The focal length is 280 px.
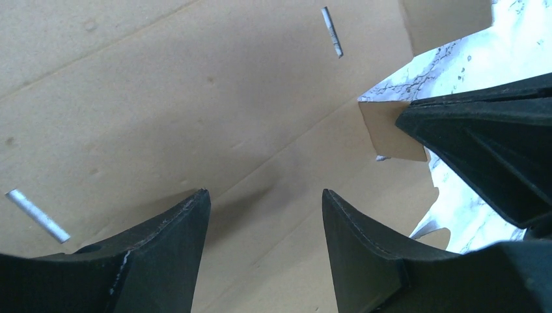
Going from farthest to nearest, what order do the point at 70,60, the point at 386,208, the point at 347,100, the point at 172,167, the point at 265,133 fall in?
the point at 386,208
the point at 347,100
the point at 265,133
the point at 172,167
the point at 70,60

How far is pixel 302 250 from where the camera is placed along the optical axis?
7.61 inches

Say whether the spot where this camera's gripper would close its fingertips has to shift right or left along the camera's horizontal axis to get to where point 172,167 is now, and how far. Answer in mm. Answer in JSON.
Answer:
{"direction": "left", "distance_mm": 46}

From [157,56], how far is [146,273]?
0.097 meters

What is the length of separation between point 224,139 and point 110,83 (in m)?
0.058

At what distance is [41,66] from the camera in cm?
11.0

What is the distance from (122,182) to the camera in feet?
0.434

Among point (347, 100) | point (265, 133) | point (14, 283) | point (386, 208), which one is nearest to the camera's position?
point (14, 283)

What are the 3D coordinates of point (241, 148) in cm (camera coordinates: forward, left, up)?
(15.7, 2.1, 0.6)

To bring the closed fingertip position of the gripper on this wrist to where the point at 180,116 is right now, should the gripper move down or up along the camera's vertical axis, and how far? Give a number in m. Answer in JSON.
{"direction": "up", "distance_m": 0.040}

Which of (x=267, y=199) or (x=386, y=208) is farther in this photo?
(x=386, y=208)

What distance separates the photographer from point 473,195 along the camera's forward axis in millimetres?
289

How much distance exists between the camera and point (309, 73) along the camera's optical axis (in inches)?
6.62

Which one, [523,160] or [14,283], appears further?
[523,160]

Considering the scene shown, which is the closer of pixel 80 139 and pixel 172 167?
pixel 80 139

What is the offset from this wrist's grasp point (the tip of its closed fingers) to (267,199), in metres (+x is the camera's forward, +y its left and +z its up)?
(0.023, -0.001, -0.005)

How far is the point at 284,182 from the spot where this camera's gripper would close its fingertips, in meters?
0.029

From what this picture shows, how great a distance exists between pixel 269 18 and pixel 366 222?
0.380 ft

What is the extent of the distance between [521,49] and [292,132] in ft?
0.885

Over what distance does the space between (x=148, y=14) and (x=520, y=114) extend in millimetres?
164

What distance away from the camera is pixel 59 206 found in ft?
0.402

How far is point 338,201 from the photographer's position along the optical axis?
12.2 cm

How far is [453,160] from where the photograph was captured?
15.2 cm

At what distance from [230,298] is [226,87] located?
0.126 m

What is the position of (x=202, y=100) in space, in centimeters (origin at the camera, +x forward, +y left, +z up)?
(14.2, 3.8, 3.0)

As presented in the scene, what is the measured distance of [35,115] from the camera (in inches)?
4.43

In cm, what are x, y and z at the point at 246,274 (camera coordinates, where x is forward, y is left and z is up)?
(17.5, 2.0, -7.1)
